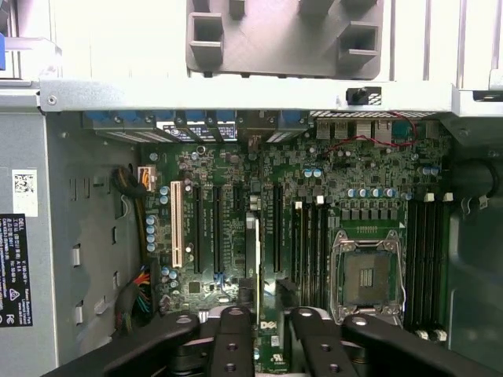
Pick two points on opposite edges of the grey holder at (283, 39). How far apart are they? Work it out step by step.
Actual size ≈ 18.4 cm
Edges: (185, 40), (381, 40)
Apparent size = 381 - 185 = 196 px
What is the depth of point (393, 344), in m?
0.088
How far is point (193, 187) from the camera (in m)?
0.310
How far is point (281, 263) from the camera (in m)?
0.324
